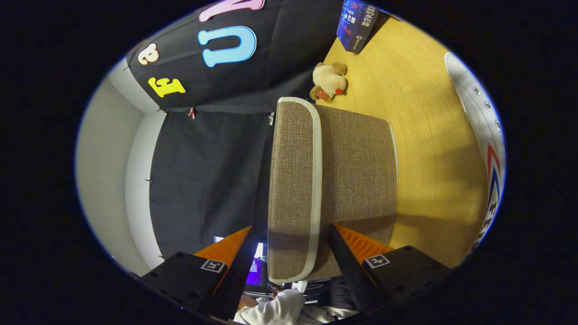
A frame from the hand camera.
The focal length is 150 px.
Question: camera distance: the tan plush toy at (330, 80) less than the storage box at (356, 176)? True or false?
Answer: False

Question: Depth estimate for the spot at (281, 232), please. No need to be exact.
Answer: 13 cm

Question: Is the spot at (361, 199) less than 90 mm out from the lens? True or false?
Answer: False

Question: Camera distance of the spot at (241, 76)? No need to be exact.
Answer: 71 cm

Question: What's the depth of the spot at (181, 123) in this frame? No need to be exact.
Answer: 97 cm

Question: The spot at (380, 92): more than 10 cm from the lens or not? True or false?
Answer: True

